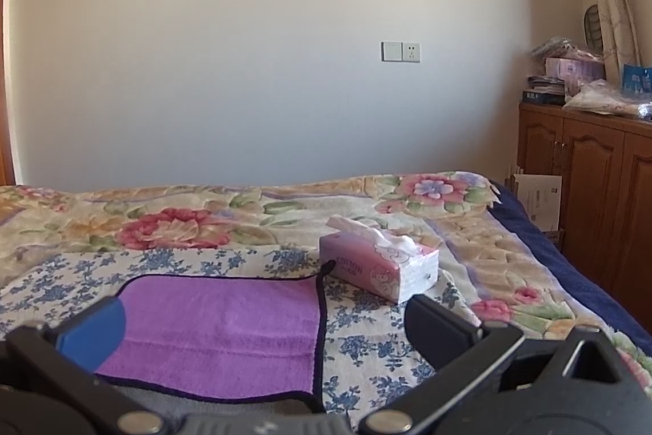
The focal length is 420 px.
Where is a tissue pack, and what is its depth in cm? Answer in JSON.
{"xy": [393, 272], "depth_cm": 50.8}
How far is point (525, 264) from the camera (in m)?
0.626
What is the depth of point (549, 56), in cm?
147.2
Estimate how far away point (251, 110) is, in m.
1.826
